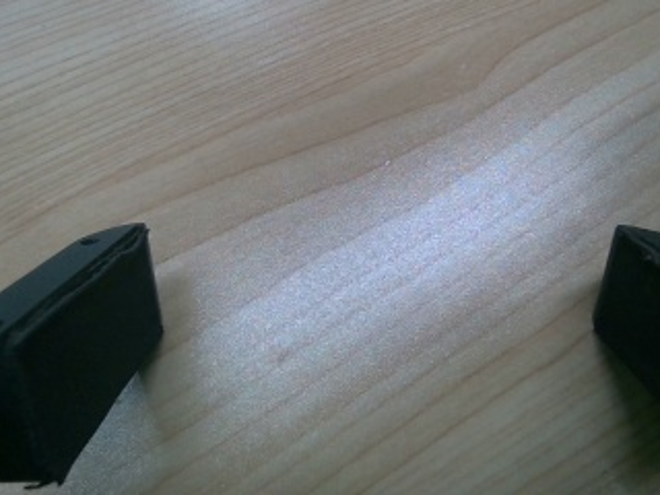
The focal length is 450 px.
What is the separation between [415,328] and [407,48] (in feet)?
0.265

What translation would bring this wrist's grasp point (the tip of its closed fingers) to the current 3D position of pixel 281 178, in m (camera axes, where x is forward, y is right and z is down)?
(0.004, -0.021, -0.012)

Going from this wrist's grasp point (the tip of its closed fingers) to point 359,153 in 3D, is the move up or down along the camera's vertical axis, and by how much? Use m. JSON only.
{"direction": "up", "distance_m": 0.019}

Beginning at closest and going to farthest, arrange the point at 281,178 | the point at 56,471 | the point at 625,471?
the point at 56,471 → the point at 625,471 → the point at 281,178

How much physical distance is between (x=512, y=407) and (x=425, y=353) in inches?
0.79

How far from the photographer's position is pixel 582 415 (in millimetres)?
88

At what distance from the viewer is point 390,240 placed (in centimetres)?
10.4

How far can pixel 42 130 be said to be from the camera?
119 millimetres

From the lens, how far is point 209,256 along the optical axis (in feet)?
0.341

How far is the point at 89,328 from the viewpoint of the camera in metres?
0.068

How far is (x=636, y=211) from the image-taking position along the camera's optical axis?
4.14 inches

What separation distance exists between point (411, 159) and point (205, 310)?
0.061 meters

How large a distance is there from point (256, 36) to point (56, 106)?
5.7 centimetres

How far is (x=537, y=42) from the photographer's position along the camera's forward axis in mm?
127

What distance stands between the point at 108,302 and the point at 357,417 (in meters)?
0.051

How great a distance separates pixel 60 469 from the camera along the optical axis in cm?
6.3

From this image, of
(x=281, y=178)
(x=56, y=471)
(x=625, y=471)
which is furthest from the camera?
(x=281, y=178)

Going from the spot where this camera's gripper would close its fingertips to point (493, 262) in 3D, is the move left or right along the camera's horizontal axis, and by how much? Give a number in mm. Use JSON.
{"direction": "right", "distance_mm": 28}

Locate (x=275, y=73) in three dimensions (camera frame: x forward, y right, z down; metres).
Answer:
(0.124, -0.015, -0.048)

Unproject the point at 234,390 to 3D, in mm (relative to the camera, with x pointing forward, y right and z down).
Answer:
(92, -19, 29)

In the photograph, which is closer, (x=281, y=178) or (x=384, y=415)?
(x=384, y=415)

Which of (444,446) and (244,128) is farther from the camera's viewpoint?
(244,128)

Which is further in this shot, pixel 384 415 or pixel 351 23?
pixel 351 23

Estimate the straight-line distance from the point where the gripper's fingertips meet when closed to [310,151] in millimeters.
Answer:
25

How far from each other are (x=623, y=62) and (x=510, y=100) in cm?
3.7

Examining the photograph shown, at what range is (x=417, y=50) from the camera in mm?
127

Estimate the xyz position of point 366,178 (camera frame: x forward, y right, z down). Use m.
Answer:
(0.111, 0.009, -0.017)
